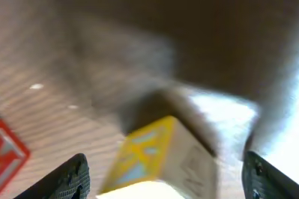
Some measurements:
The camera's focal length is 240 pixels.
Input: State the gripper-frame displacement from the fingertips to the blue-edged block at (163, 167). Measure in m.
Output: 0.001 m to the right, 0.016 m up and 0.014 m back to get there.
